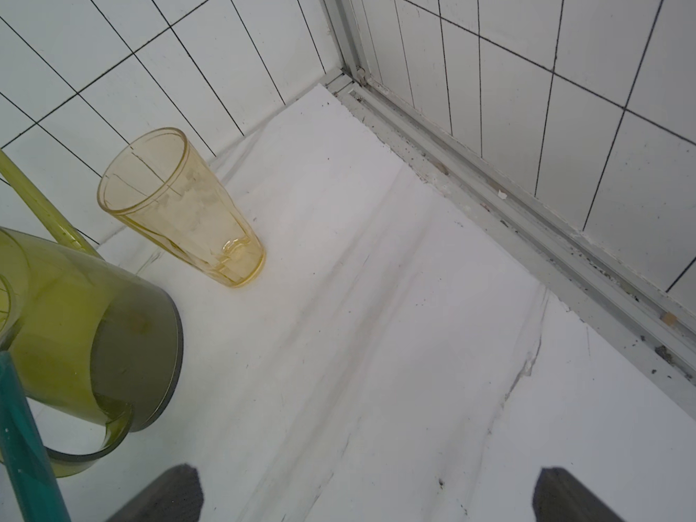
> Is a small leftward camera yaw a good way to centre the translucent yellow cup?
yes
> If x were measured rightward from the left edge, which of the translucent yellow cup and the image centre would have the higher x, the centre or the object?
the centre
